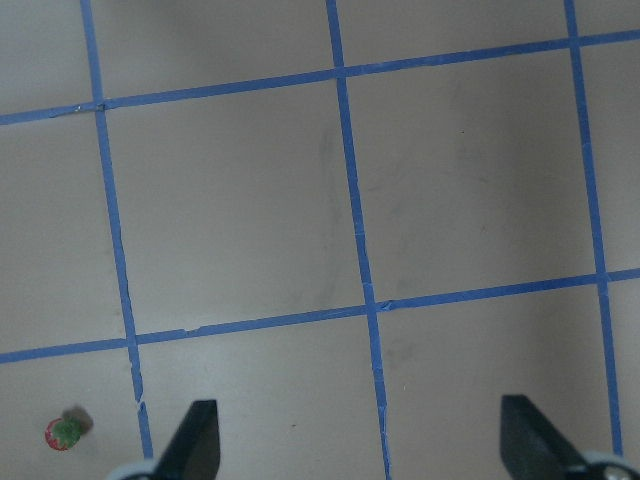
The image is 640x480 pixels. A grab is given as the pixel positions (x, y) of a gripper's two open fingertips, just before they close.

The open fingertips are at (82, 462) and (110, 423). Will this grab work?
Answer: No

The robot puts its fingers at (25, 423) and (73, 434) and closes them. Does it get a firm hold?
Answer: No

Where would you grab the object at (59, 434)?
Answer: [[52, 408], [86, 447]]

